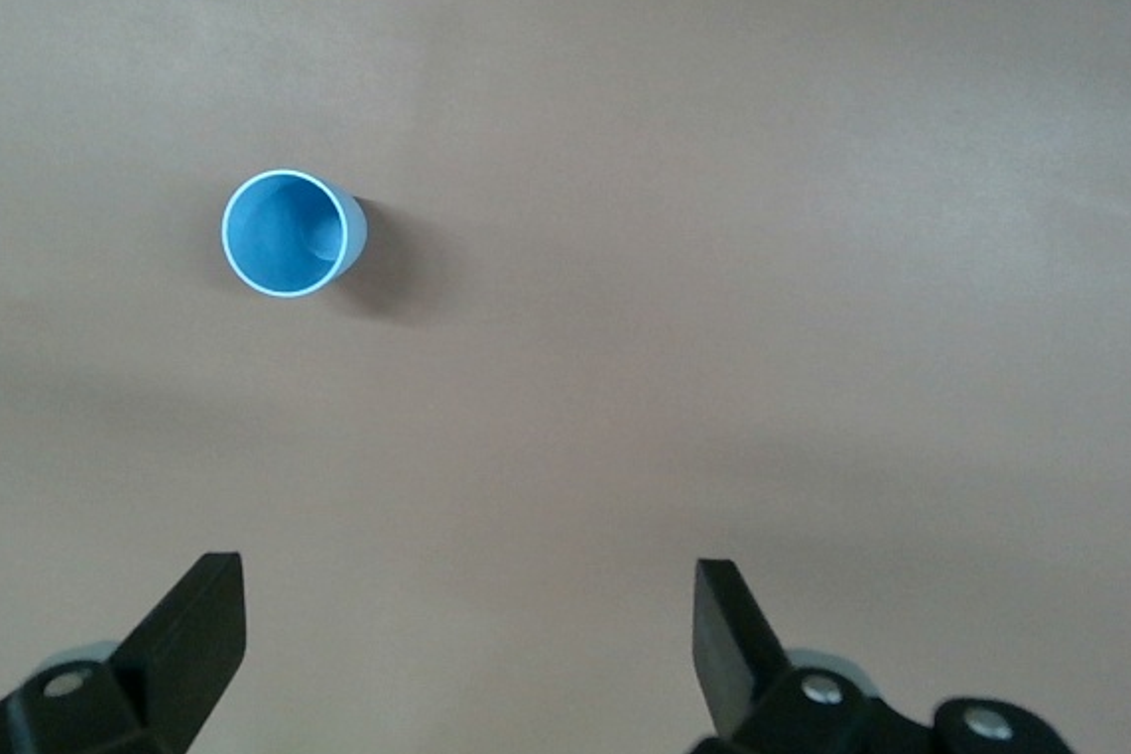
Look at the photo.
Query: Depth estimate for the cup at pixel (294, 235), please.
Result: The camera is 0.570 m from the cup at pixel (294, 235).
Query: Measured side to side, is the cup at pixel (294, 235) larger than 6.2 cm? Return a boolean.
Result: True
